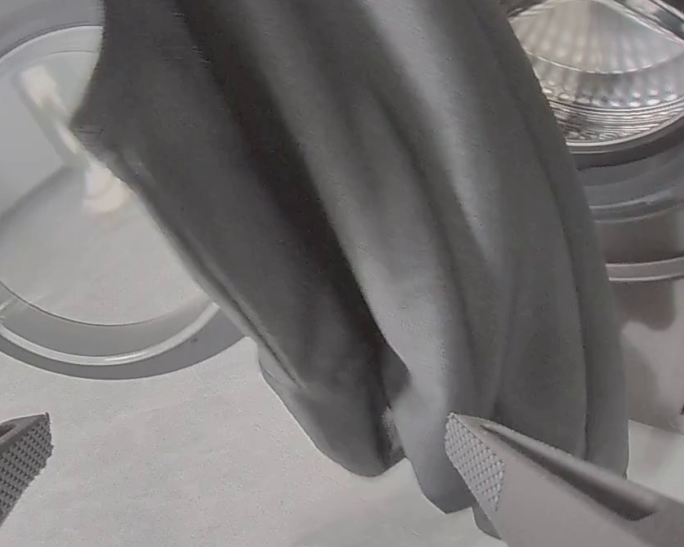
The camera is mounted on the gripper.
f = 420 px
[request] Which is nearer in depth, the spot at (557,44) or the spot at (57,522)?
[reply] The spot at (557,44) is nearer.
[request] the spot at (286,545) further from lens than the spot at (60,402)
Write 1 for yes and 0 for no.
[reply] 0
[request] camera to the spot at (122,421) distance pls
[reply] 0.769 meters, roughly.
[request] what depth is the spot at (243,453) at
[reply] Approximately 0.639 meters.
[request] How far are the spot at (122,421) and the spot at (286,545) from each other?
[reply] Approximately 0.454 meters.
